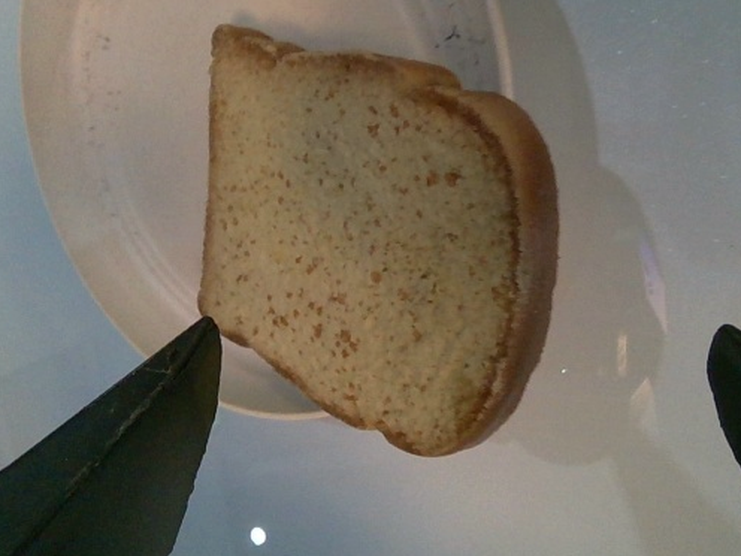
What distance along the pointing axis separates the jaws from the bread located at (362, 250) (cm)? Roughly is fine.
7 centimetres

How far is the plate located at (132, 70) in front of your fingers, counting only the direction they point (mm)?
183 millimetres

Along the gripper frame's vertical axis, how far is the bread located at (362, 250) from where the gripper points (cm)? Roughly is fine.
3 centimetres down

